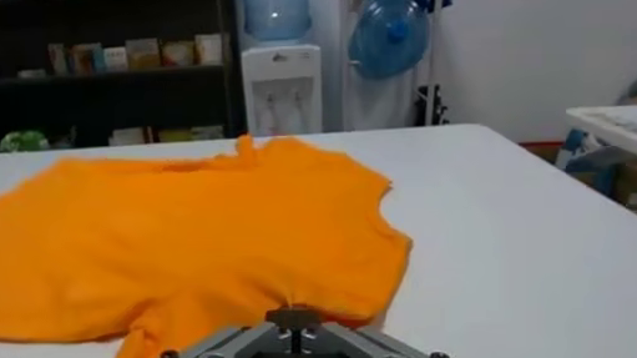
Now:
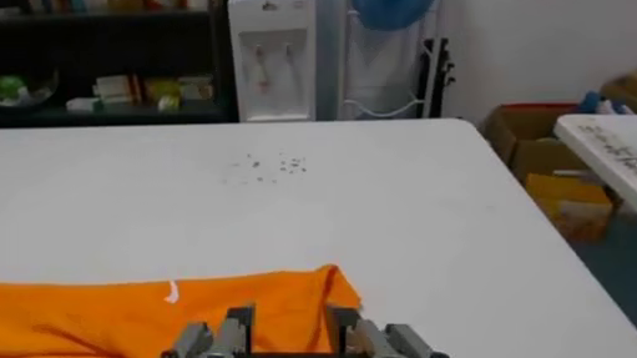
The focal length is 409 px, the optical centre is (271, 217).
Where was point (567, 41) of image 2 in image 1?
[547, 85]
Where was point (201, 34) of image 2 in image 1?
[214, 87]
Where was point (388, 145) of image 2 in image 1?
[415, 142]
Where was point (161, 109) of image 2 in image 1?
hidden
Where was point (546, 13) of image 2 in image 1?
[525, 61]
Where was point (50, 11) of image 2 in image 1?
[73, 71]
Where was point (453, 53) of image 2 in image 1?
[445, 99]
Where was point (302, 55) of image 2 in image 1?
[309, 100]
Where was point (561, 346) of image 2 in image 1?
[616, 255]
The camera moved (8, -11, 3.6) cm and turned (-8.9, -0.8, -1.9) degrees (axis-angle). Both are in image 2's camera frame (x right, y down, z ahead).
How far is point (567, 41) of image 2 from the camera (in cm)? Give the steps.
Match in image 1: (547, 85)
Lens distortion: small
With the camera's turn undone = (547, 85) rotated by (8.9, 0.8, 1.9) degrees = (579, 19)
Disparity in y = 19 - 41 = -22 px
Pixels from centre = 19 - 217 = -198 px
Depth = (focal length * move down - pixels from centre * move ahead) / disparity = (409 * (-11) - (-198) * 3.6) / (-22) = (-4499 - (-712.8)) / (-22) = -3786.2 / (-22) = 172.1 cm
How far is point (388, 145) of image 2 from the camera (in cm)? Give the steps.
Match in image 1: (415, 142)
Lens distortion: small
With the camera's turn undone = (415, 142) rotated by (8.9, 0.8, 1.9) degrees = (431, 79)
Disparity in y = 79 - 145 = -66 px
Pixels from centre = 79 - 217 = -138 px
Depth = (focal length * move down - pixels from centre * move ahead) / disparity = (409 * (-11) - (-138) * 3.6) / (-66) = (-4499 - (-496.8)) / (-66) = -4002.2 / (-66) = 60.6 cm
